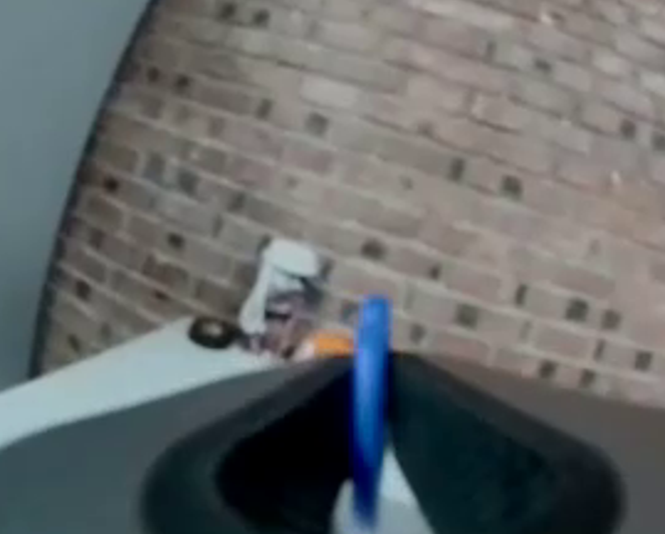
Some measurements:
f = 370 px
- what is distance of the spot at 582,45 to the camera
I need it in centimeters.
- 52 centimeters
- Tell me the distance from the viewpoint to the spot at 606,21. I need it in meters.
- 0.50 meters
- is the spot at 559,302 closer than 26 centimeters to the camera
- No
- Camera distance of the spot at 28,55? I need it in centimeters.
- 40 centimeters
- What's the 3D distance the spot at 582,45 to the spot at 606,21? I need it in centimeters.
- 9 centimeters
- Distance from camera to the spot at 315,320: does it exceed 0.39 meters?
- Yes
